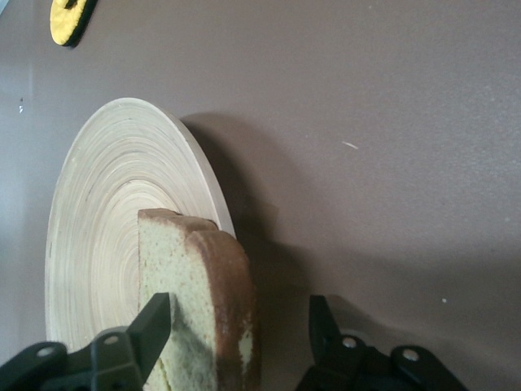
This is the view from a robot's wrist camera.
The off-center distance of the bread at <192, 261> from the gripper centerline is 0.7 in left.
